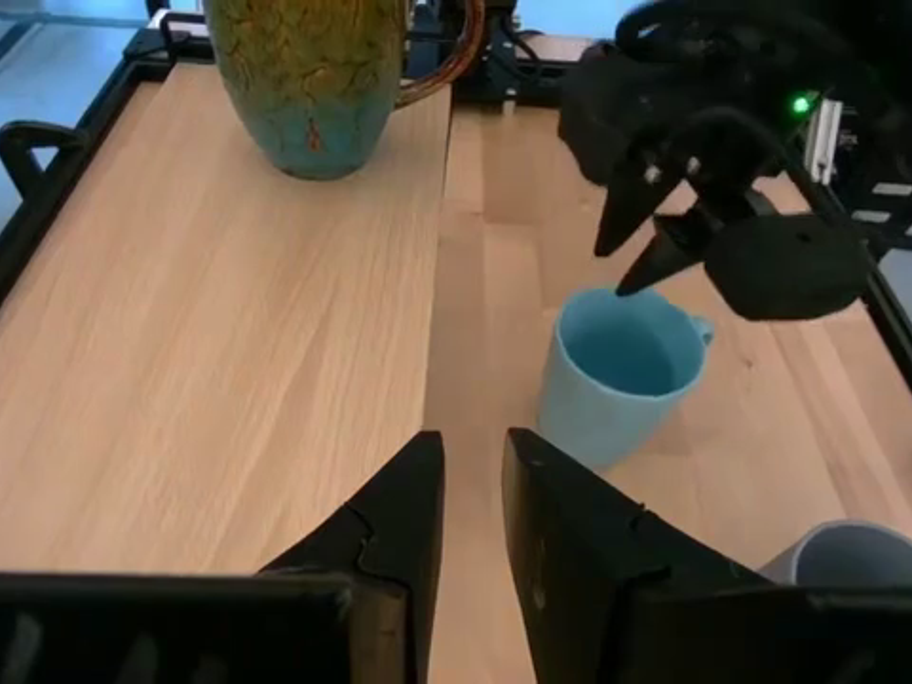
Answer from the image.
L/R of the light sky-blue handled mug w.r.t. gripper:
right
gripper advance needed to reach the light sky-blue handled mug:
273 mm
